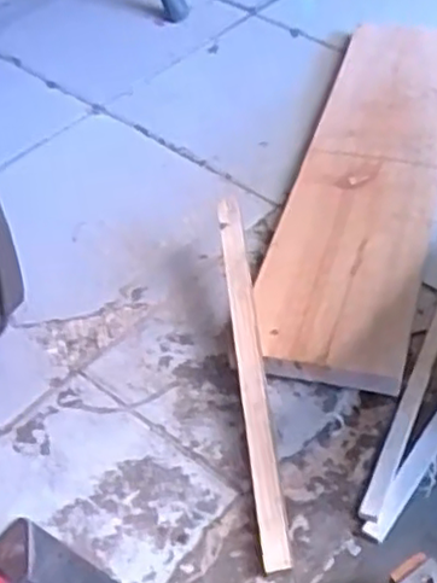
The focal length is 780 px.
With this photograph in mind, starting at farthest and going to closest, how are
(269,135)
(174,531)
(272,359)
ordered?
(269,135) > (272,359) > (174,531)

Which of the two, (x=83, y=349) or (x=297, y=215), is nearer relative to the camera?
(x=83, y=349)

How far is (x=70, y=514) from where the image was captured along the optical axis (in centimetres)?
65.0

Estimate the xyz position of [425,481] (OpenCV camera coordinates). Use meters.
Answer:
(0.178, 0.163, 0.649)

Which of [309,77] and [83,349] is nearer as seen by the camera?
[83,349]

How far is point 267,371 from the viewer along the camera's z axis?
71.7 cm

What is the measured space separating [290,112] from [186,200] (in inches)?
8.04

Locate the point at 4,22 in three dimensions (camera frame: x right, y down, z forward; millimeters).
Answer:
(-322, -410, 1288)

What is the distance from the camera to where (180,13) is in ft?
3.898

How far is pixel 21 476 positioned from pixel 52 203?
1.187ft

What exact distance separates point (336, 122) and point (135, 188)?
24.6cm

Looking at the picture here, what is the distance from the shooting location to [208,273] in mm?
837

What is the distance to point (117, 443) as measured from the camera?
69.4cm

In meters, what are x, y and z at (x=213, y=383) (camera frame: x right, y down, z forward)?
(-0.004, 0.086, 0.727)

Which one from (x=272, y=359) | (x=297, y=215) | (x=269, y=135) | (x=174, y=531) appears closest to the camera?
(x=174, y=531)

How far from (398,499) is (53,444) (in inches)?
11.91

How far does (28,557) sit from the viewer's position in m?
0.616

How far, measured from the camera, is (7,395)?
0.739m

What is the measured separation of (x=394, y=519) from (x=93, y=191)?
49.4cm

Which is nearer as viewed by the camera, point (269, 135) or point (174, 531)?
point (174, 531)

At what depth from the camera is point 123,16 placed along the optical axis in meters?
1.227

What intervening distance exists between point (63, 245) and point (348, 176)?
0.322m

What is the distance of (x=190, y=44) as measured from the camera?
116.0cm
